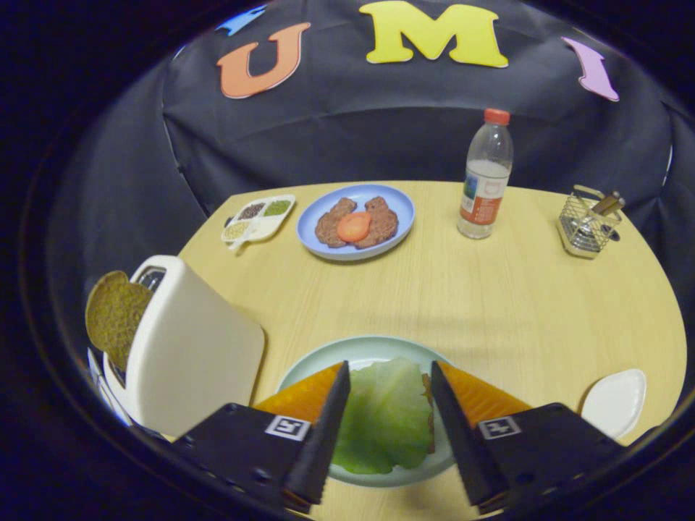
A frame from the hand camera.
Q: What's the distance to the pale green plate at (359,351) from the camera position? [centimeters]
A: 22.7 cm
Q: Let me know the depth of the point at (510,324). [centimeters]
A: 22.0 cm
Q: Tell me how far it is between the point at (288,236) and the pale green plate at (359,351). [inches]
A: 11.4 in
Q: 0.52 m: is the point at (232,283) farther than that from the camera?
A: No
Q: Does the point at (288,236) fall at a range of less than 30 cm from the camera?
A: No
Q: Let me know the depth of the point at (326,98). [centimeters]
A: 46.6 cm
